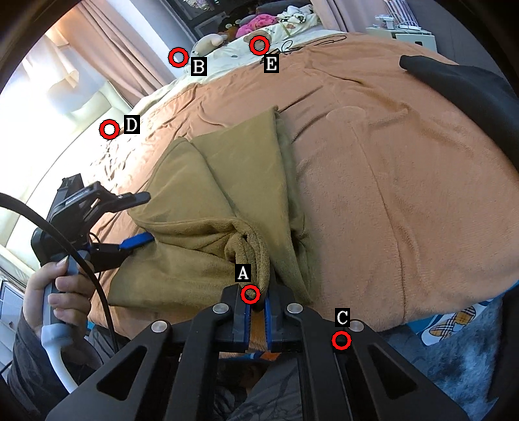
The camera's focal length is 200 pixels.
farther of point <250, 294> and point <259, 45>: point <259, 45>
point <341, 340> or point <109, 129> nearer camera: point <341, 340>
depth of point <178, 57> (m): 1.261
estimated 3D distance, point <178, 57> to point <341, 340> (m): 1.985
